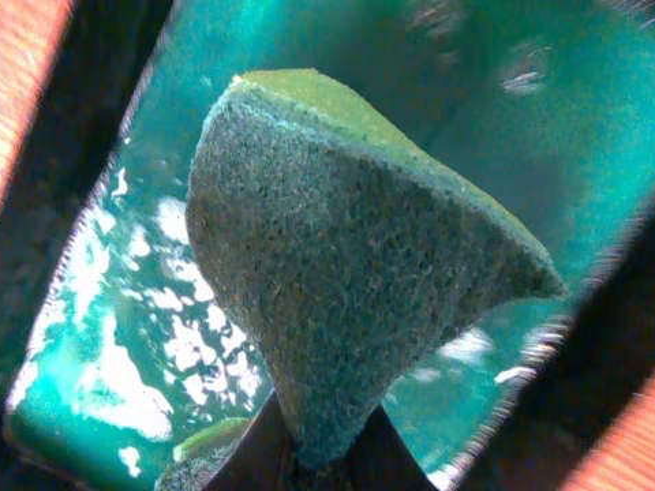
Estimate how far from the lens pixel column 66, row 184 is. 143 mm
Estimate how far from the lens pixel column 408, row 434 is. 178 mm
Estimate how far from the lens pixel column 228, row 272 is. 77 mm
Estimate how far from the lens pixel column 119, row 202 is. 155 mm
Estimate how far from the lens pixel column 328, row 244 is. 66 mm
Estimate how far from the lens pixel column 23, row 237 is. 135 mm
